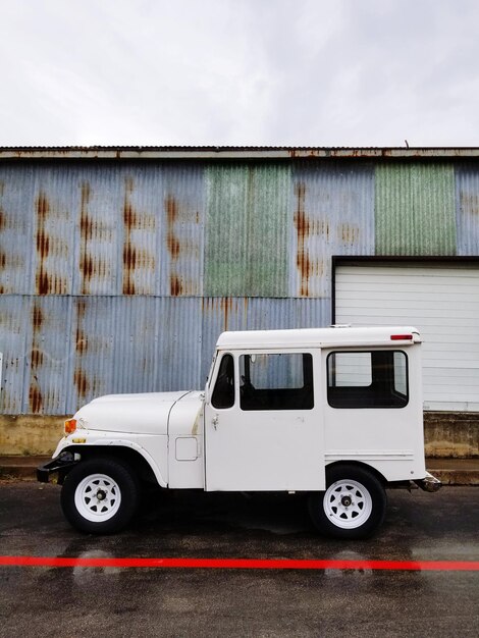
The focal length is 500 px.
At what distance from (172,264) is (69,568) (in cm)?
590

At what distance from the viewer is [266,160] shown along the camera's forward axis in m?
9.56

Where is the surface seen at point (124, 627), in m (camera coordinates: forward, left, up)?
(3.58, 0.82, -2.20)

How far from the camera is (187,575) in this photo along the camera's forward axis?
441cm

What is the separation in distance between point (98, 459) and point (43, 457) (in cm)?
411

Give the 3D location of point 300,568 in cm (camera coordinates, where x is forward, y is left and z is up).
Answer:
(455, -55, -226)

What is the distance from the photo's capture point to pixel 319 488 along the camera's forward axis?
5.11 meters

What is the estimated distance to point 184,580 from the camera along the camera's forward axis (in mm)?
4320

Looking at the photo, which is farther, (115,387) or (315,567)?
(115,387)

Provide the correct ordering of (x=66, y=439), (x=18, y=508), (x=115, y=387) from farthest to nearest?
(x=115, y=387) > (x=18, y=508) > (x=66, y=439)

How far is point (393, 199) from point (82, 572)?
8.00m

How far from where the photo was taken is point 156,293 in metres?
9.41

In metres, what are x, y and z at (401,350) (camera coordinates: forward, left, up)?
(5.24, -1.69, -0.32)

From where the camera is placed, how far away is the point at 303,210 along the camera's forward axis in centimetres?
949

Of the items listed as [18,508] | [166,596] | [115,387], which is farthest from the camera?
[115,387]

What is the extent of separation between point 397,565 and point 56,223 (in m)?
8.10

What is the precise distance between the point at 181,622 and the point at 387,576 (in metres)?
1.87

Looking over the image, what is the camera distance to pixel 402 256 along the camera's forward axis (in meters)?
9.38

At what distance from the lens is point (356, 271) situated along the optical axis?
9.62 meters

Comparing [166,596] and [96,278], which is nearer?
[166,596]

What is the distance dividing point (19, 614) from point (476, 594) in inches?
141

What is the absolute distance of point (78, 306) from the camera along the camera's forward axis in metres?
9.41
